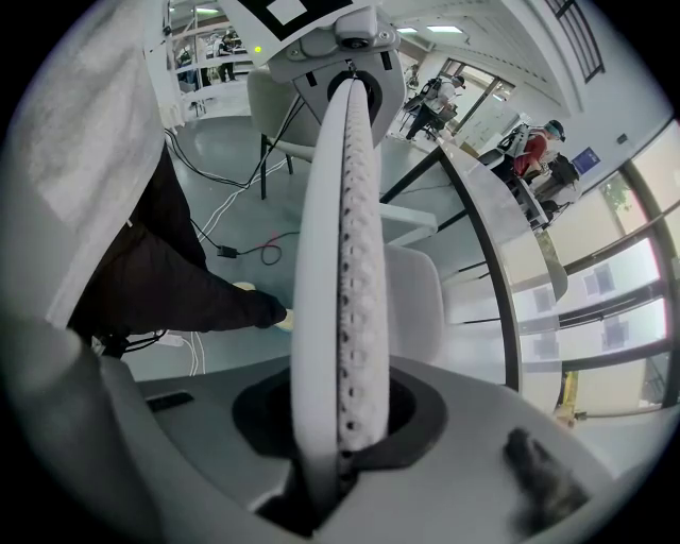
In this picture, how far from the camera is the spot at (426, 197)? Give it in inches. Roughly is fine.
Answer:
It's 61 inches away.
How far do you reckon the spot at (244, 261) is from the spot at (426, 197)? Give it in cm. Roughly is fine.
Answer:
Just about 179 centimetres.
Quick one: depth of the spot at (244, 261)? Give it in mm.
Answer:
Depth: 849 millimetres.
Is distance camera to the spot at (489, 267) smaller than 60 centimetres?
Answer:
Yes
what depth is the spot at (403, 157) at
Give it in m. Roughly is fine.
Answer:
1.94 metres or so.
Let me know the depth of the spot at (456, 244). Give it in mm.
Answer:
Looks like 1430 millimetres.
